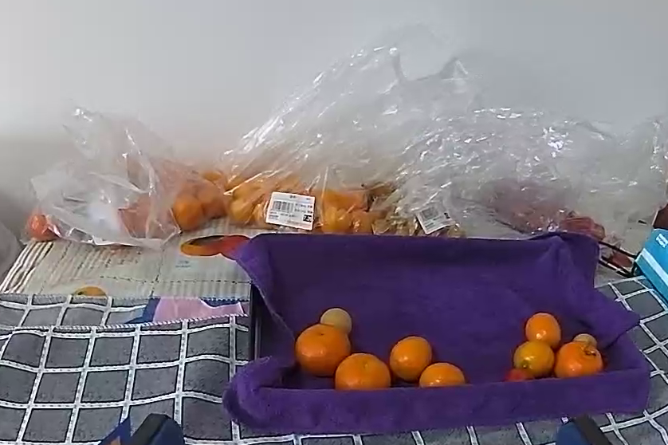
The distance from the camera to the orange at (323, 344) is 14 inches.
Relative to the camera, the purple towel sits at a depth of 19 inches.
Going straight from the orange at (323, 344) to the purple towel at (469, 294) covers 7 inches.
